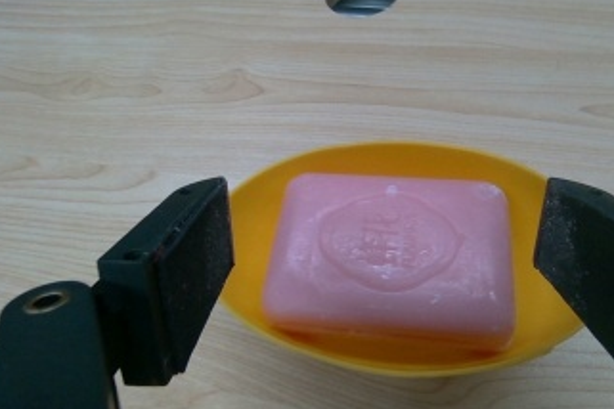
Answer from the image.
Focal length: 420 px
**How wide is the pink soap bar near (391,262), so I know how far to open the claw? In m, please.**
About 0.050 m.

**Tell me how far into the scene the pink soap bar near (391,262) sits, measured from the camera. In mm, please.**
About 127 mm.

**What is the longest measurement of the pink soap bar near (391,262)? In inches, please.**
About 2.9 in.

